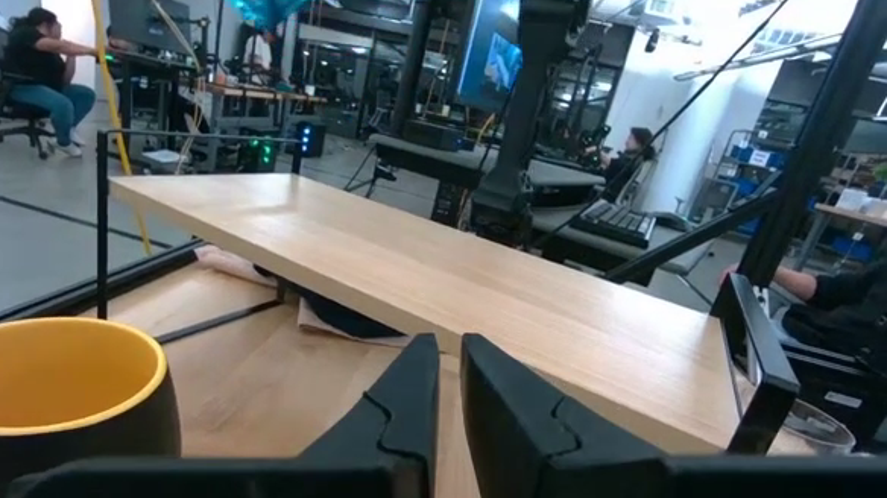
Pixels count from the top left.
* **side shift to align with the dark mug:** left by 18.1 cm
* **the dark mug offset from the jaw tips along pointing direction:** 10.0 cm
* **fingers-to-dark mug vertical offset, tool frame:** down by 7.6 cm
